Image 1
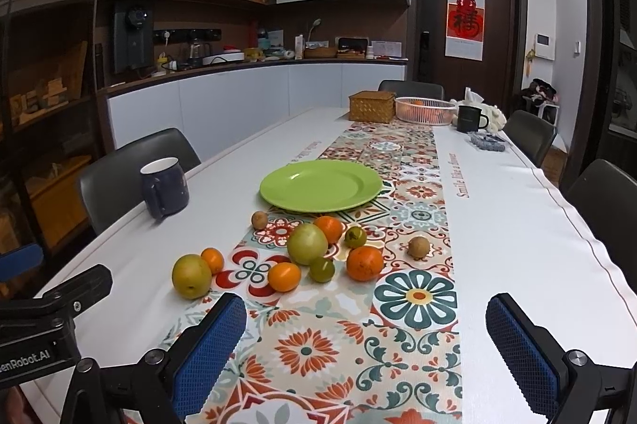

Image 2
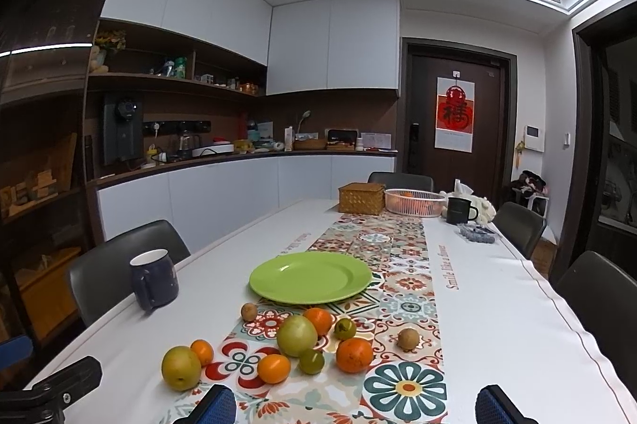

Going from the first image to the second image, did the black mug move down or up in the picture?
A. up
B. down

B. down

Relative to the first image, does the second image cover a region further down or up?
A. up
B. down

A. up

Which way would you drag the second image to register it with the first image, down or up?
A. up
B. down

A. up

